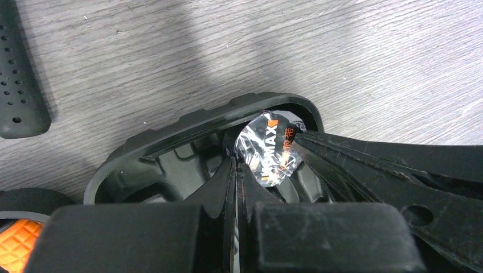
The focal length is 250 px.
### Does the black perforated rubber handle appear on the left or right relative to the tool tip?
left

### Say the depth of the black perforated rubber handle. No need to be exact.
4 inches

